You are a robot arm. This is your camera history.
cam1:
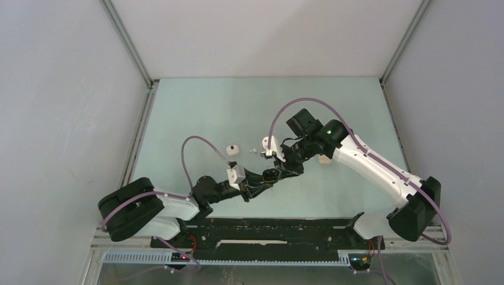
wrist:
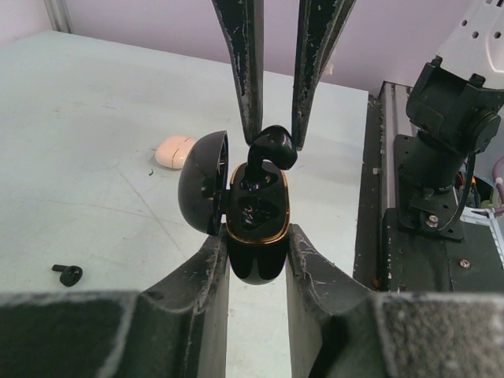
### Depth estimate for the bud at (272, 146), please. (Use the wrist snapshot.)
I'd estimate 13.1 centimeters.

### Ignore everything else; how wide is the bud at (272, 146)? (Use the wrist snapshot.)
It's about 1.7 centimeters across.

